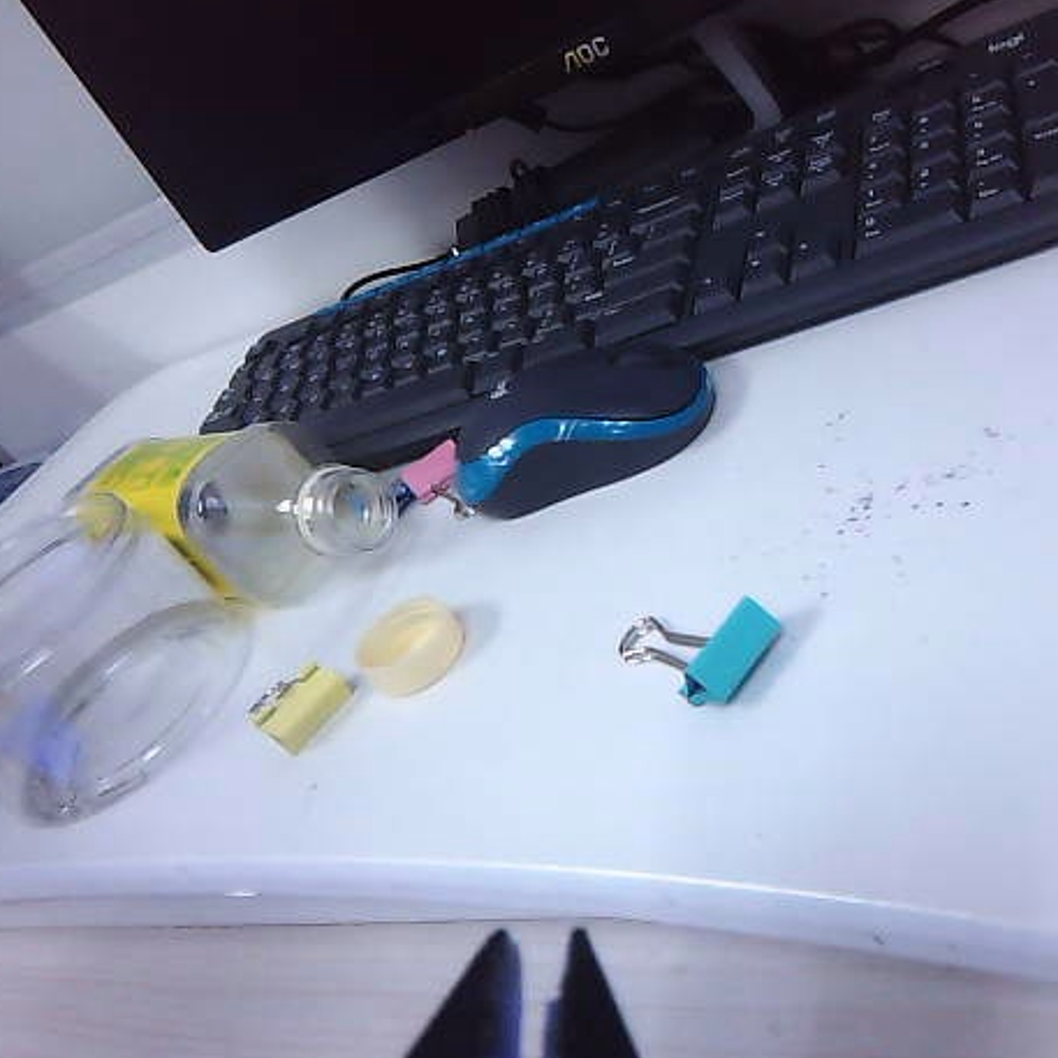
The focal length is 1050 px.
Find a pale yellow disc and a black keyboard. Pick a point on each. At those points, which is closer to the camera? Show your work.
Pale yellow disc: at (413, 644), depth ≈ 31.8 cm
Black keyboard: at (704, 225), depth ≈ 42.7 cm
Depths: 31.8 < 42.7
Answer: pale yellow disc
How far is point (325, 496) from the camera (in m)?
0.361
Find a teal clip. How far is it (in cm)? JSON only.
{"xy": [723, 654], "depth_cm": 24.7}
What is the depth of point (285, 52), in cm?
50.8
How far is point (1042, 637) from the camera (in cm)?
22.2
